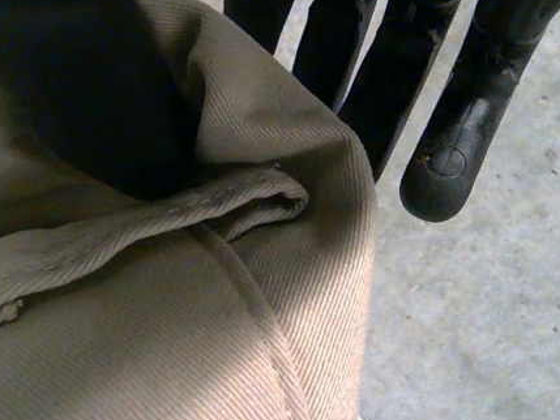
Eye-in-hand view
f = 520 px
The depth of pixel (447, 343) is 65.3 cm.
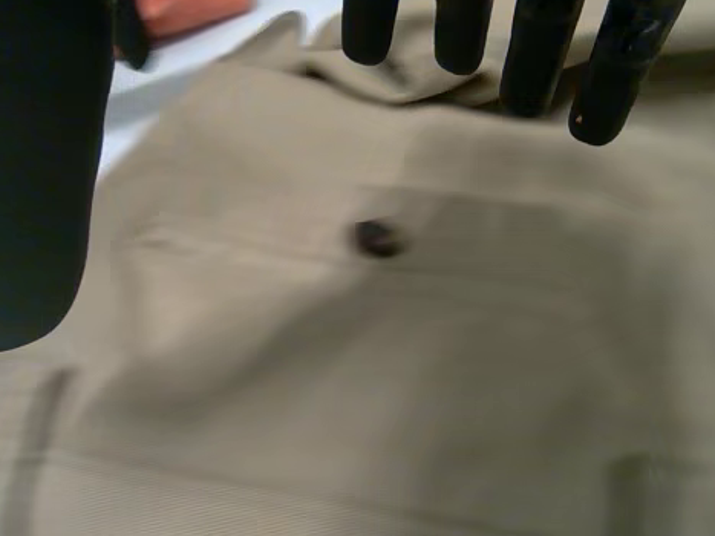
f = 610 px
The depth of pixel (179, 8) is 54.4 cm.
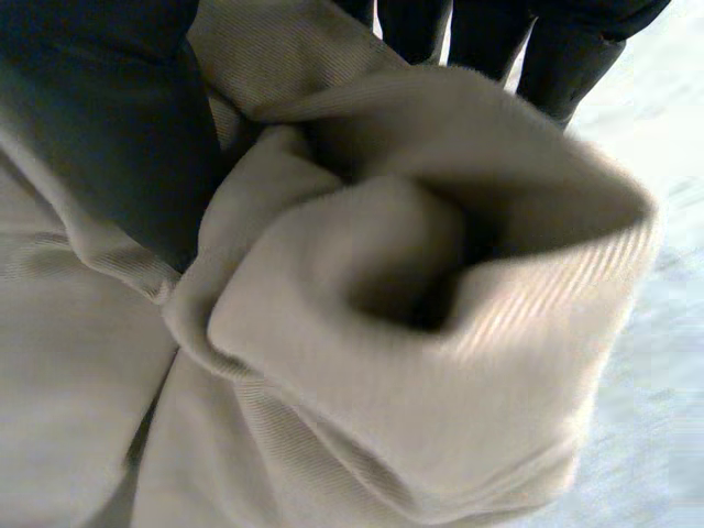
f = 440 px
The depth of pixel (603, 458) is 44.0 cm.
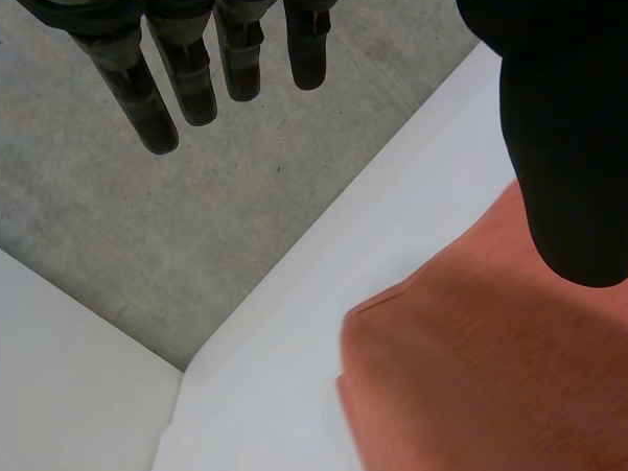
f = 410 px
The depth of pixel (485, 227) is 27.9 cm.
